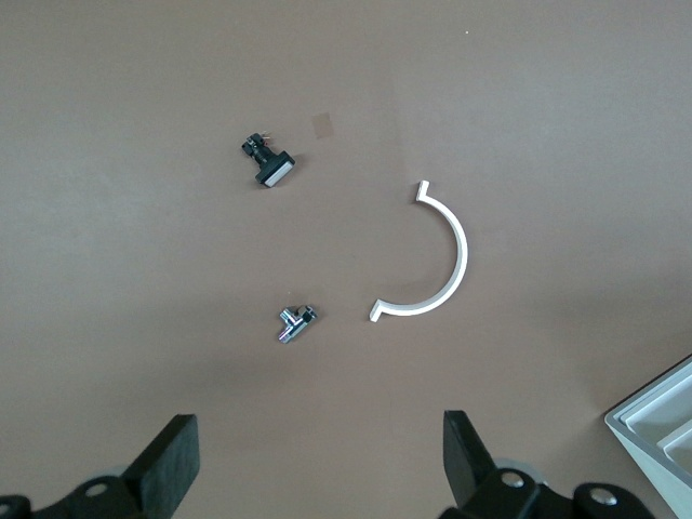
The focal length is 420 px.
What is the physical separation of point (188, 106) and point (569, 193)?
1.663 feet

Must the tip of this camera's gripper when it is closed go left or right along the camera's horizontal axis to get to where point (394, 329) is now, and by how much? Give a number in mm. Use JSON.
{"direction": "right", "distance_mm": 72}

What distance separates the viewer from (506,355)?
0.579m

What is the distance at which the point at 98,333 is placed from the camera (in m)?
0.578

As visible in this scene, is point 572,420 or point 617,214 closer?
point 617,214

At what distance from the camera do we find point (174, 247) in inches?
22.08

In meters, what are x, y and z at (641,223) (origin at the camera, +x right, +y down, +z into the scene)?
(0.389, -0.054, 0.552)

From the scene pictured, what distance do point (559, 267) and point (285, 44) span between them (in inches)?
18.10

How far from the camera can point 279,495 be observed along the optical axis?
612 mm

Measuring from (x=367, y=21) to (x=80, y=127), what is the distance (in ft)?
1.286

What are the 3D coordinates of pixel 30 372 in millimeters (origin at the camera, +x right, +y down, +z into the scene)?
(-449, 153, 586)

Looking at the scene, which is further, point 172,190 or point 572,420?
point 572,420

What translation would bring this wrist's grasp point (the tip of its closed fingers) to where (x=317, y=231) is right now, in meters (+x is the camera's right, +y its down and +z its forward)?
(-0.032, -0.105, 0.392)

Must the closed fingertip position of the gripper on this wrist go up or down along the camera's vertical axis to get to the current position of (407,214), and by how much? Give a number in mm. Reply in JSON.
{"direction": "up", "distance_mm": 128}

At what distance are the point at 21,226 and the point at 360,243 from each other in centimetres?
45.6

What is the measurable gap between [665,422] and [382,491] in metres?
0.400

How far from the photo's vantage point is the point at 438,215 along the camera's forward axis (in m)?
0.553

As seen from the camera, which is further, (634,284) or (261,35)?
(634,284)

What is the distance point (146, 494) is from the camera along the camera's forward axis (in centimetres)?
11.5

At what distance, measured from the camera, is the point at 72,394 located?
590 mm

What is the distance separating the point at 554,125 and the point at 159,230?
535 millimetres

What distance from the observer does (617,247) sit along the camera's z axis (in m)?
0.557

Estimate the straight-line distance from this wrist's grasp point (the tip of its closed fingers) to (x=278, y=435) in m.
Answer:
0.479

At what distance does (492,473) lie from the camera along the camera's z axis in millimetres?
111

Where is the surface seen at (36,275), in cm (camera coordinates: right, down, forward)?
(-42.8, 1.5, 56.7)
